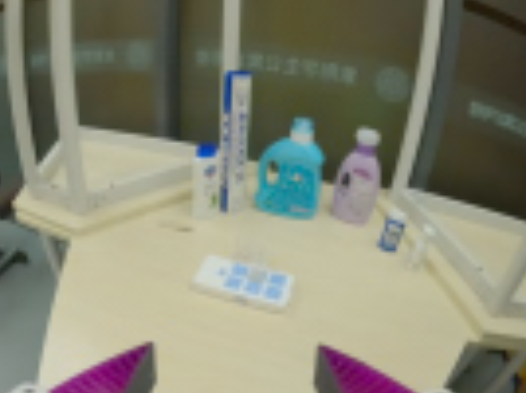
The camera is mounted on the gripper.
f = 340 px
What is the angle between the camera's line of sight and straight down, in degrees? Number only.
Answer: 61
